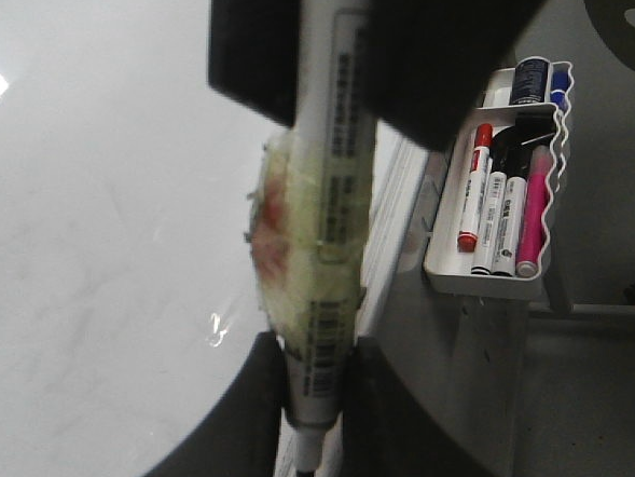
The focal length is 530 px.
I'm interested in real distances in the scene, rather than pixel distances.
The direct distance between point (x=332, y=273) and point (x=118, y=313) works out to 0.130 meters.
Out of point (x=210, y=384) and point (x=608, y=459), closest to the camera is point (x=210, y=384).
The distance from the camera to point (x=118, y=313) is 0.202 meters.
